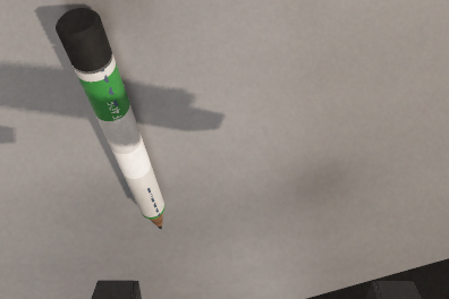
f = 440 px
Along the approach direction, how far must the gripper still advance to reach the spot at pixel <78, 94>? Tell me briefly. 4.2 cm.
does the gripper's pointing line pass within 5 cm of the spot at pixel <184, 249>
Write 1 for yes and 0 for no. 0
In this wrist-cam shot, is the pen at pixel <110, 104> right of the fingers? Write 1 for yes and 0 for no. 0
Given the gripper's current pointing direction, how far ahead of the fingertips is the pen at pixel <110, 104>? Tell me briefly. Around 3.1 cm to go.
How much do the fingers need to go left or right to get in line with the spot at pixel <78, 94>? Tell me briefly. Close to 5.2 cm to the left.
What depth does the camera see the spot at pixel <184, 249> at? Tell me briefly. I'd estimate 25.2 cm.
